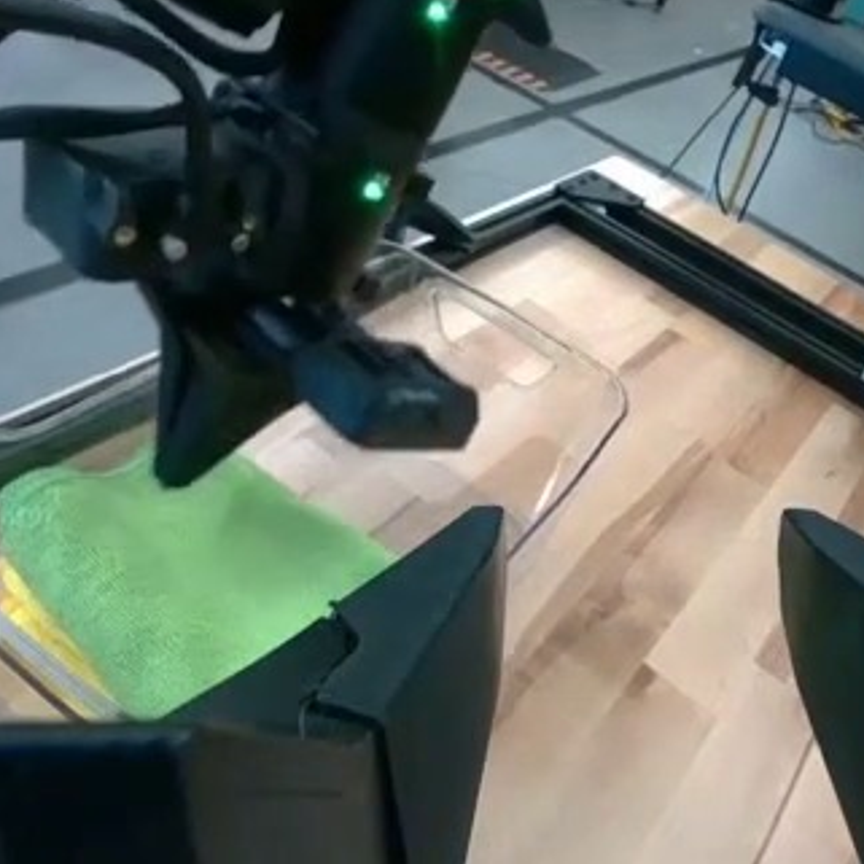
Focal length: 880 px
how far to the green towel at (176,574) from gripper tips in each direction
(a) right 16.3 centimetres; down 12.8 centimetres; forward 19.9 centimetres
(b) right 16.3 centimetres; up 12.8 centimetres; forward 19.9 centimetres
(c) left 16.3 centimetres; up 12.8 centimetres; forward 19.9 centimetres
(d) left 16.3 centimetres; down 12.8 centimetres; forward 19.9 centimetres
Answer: d
